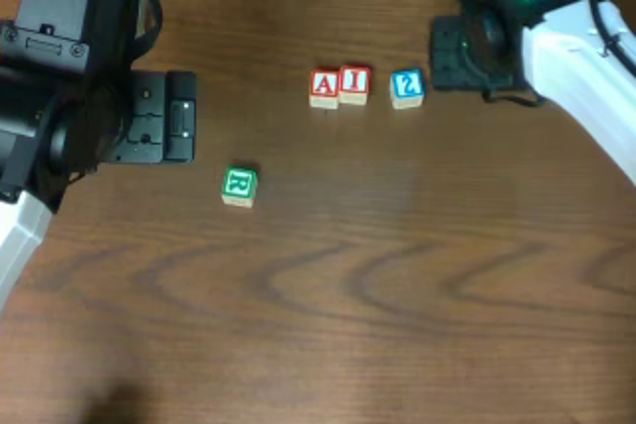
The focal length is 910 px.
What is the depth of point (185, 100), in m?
0.650
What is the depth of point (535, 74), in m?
0.621
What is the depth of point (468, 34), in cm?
76.6
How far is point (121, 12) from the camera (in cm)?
52.6
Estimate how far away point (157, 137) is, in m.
0.624
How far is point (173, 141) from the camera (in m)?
0.645
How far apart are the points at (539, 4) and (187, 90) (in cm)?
25.5
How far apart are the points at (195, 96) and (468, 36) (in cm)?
24.7
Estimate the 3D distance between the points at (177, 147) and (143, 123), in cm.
3.4
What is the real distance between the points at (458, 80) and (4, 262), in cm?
47.1
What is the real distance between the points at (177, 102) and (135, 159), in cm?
5.1
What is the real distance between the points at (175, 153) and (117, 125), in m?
0.077
